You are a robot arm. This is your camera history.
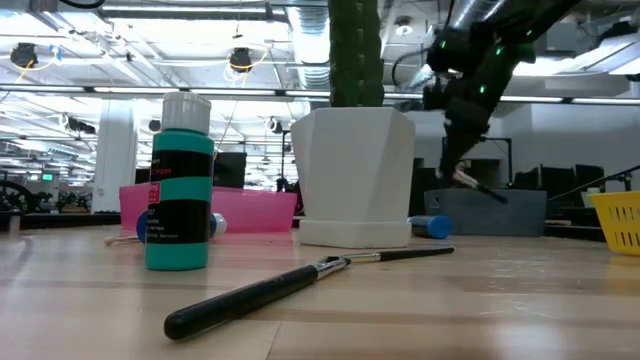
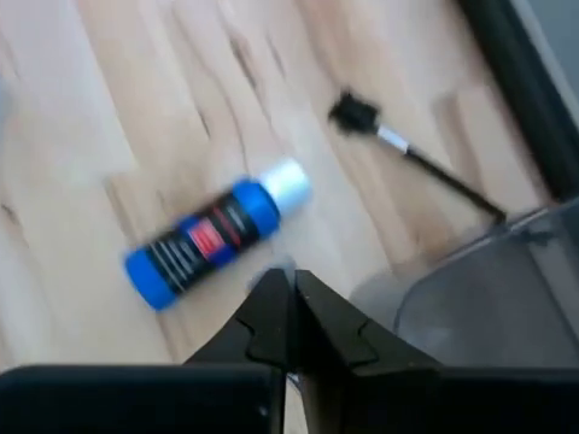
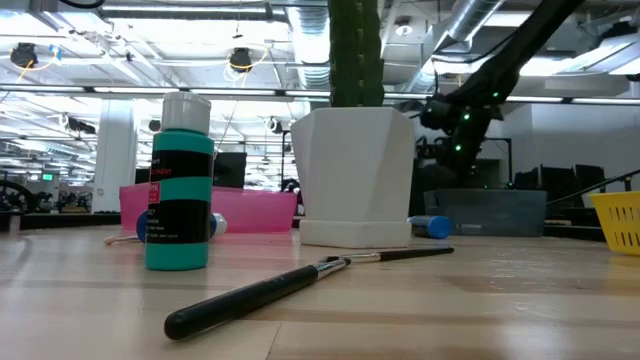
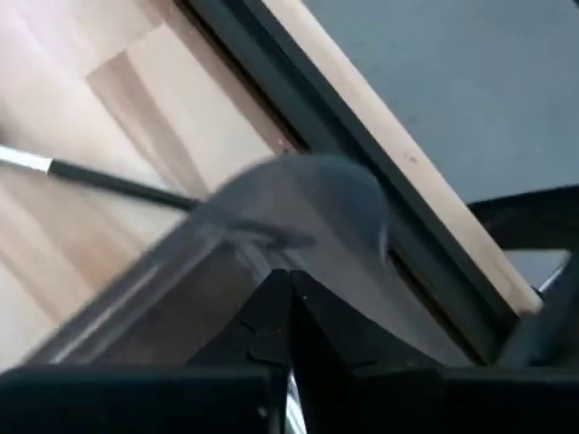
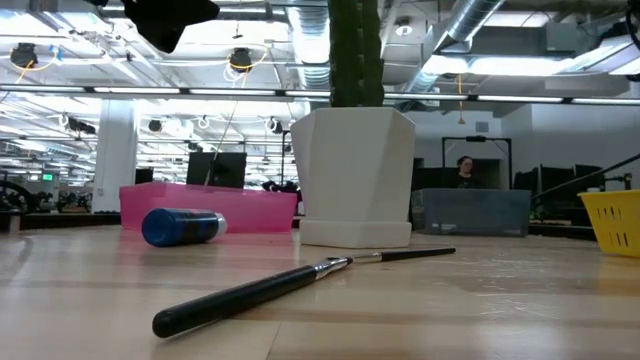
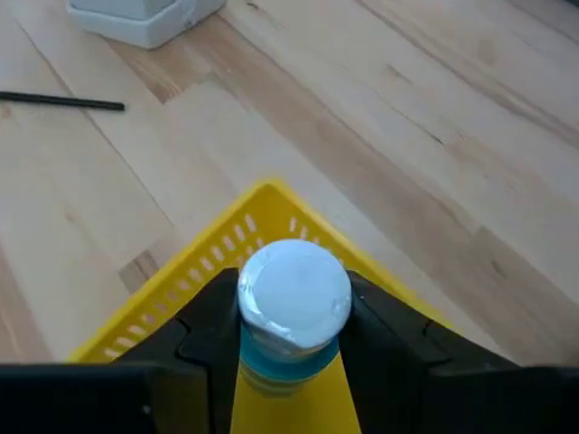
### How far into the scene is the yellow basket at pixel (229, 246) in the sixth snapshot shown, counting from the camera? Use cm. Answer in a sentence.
Relative to the camera, the yellow basket at pixel (229, 246) in the sixth snapshot shown sits at a depth of 18.1 centimetres.

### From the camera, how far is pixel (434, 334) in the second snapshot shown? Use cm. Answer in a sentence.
From the lens, pixel (434, 334) in the second snapshot shown is about 23.0 centimetres away.

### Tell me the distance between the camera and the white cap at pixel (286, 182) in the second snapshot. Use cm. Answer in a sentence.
As far as I can tell, the white cap at pixel (286, 182) in the second snapshot is 19.9 centimetres from the camera.

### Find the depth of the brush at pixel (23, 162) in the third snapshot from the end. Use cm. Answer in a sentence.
The estimated depth of the brush at pixel (23, 162) in the third snapshot from the end from the camera is 13.4 centimetres.

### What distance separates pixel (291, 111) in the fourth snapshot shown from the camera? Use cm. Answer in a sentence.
The scene depth at pixel (291, 111) in the fourth snapshot shown is 15.0 centimetres.

